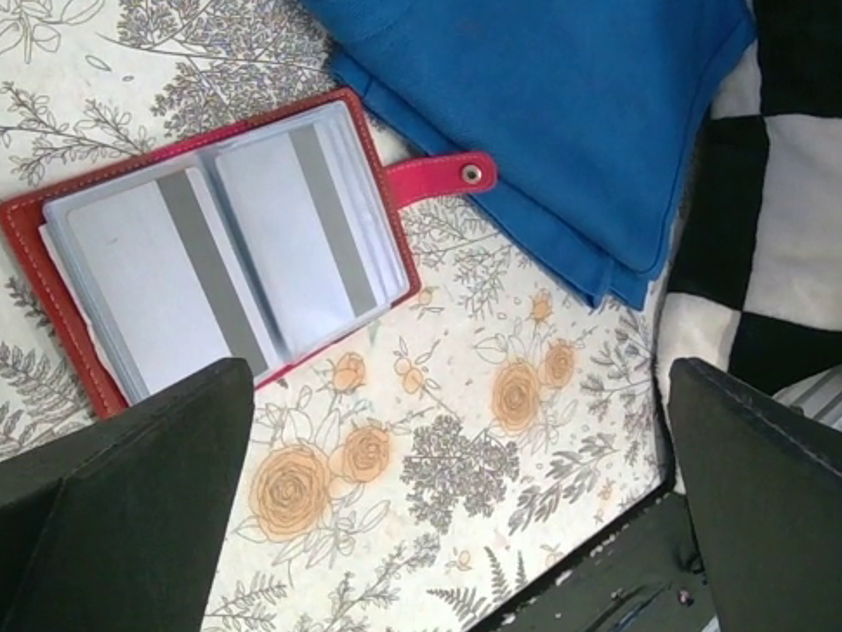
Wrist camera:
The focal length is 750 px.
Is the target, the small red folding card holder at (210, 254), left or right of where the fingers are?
For alignment with the small red folding card holder at (210, 254), the direction of travel is left.
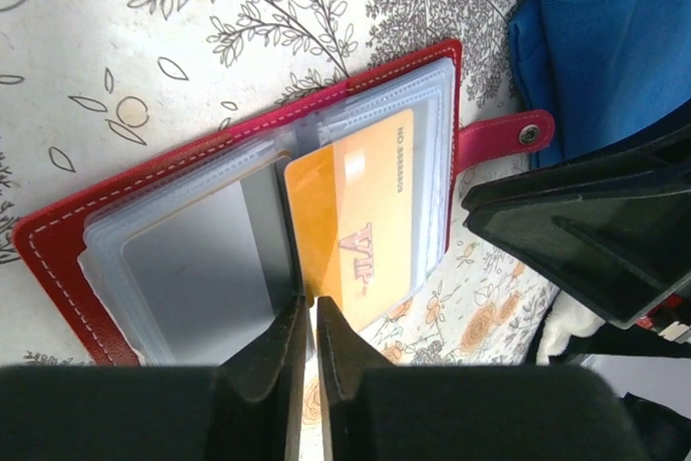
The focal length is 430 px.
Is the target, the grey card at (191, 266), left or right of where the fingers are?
For alignment with the grey card at (191, 266), the direction of travel is left.
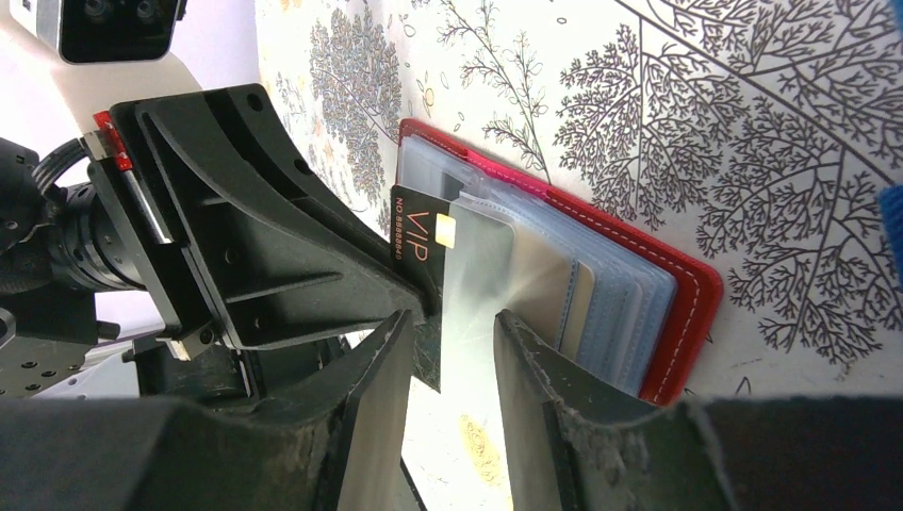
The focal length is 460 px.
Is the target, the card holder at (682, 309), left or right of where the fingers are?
For alignment with the card holder at (682, 309), the direction of travel is right.
